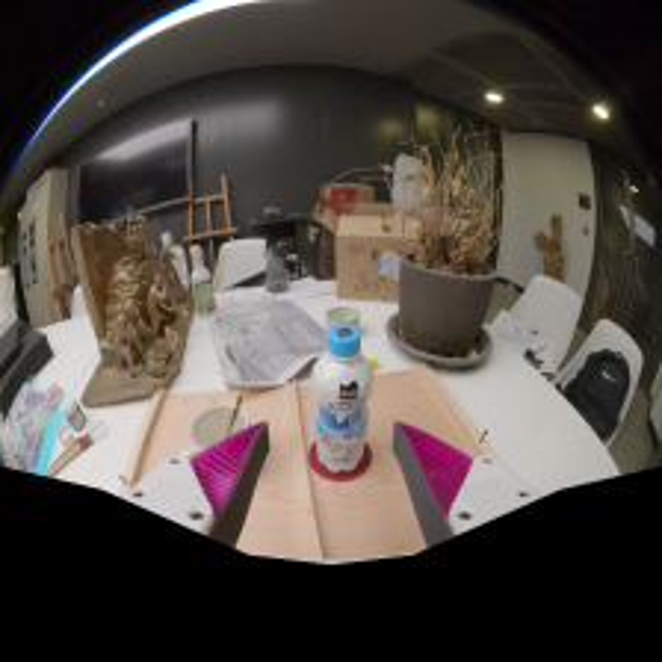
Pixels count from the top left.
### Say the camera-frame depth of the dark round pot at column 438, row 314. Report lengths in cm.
49.0

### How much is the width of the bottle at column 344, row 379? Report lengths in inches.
2.0

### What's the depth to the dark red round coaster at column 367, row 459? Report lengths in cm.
33.5

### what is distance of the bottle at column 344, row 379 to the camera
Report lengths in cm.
23.5

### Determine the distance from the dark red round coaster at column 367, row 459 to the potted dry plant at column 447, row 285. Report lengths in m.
0.342

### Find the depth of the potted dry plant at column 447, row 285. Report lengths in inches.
17.9

